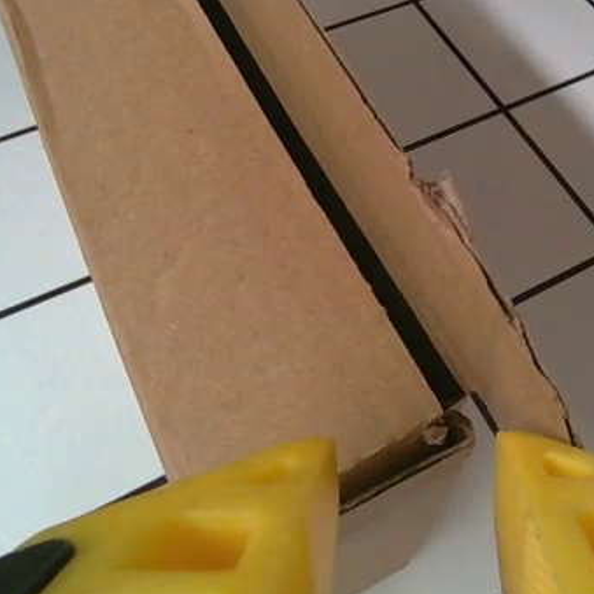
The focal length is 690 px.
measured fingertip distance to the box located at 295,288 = 5.1 cm
